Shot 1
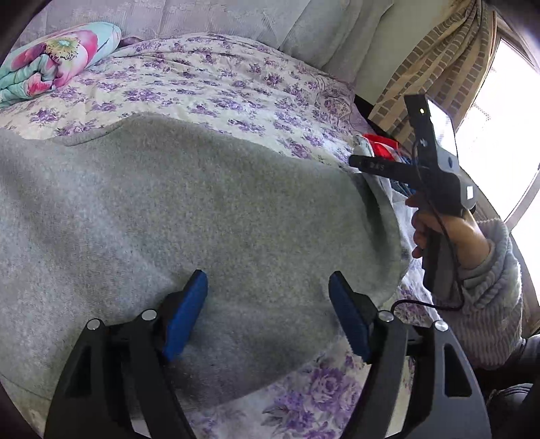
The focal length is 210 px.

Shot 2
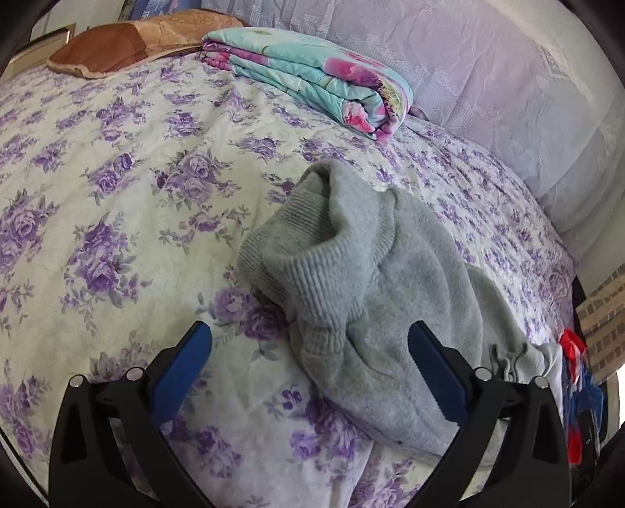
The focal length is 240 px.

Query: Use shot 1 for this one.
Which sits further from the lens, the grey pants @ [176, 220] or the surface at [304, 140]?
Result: The surface at [304, 140].
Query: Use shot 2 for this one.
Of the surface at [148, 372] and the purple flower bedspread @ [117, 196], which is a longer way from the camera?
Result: The purple flower bedspread @ [117, 196].
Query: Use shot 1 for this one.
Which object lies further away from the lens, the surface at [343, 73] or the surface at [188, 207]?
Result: The surface at [343, 73].
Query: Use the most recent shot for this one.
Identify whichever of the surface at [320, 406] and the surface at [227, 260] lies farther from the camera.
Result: The surface at [227, 260].
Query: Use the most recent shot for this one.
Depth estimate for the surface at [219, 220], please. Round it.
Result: 14 centimeters.
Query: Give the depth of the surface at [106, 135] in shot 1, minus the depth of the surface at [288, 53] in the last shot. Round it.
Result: -18 centimeters.
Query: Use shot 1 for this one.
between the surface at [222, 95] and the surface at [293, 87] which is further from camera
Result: The surface at [293, 87].
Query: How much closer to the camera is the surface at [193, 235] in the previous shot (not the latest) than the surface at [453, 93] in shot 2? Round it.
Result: 39 centimeters.
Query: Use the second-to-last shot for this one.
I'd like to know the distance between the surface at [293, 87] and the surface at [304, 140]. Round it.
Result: 36 centimeters.
